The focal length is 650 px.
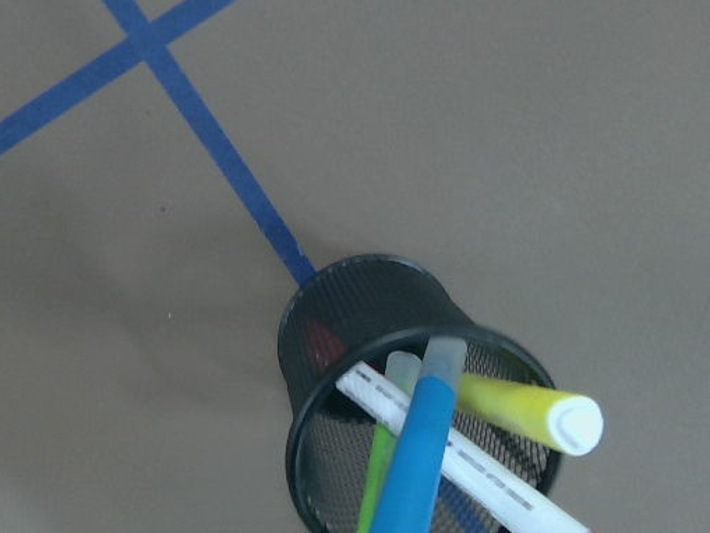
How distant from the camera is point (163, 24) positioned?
24.3cm

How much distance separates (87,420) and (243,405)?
0.225 feet

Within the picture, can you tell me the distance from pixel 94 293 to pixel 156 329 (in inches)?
1.18

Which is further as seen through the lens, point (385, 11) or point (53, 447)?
point (53, 447)

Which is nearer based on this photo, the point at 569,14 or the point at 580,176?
the point at 569,14

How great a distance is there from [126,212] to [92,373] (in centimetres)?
7.3

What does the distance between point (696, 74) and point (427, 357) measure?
0.602 feet

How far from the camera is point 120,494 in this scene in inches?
11.63

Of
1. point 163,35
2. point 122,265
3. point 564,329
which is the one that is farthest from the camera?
point 564,329

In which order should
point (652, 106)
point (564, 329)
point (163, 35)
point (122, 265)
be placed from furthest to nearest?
1. point (564, 329)
2. point (652, 106)
3. point (122, 265)
4. point (163, 35)

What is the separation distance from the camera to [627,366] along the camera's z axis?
1.057ft

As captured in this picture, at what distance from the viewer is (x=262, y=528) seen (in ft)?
1.027

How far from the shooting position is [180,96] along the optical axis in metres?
0.251

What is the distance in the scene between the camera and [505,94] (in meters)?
0.274

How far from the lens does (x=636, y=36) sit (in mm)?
276

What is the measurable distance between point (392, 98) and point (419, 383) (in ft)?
0.400

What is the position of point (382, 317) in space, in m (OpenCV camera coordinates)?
(0.009, 0.017, 0.213)

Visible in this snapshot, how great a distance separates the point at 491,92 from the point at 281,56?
0.292 ft

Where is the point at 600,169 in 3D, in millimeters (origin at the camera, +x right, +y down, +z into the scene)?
(109, -43, 291)

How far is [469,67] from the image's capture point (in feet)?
0.878

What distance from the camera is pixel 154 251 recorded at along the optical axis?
26.7 centimetres

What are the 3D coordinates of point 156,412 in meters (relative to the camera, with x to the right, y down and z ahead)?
(-0.088, 0.065, 0.287)

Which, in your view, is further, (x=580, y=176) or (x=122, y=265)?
(x=580, y=176)
